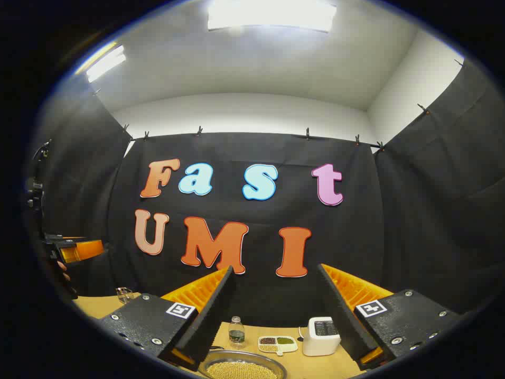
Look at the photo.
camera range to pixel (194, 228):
822mm.
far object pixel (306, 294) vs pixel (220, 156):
Pixel (220, 156).
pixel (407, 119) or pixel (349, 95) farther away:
Pixel (349, 95).
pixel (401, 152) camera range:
643mm.
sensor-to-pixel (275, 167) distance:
978mm.
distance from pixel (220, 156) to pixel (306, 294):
1034mm.
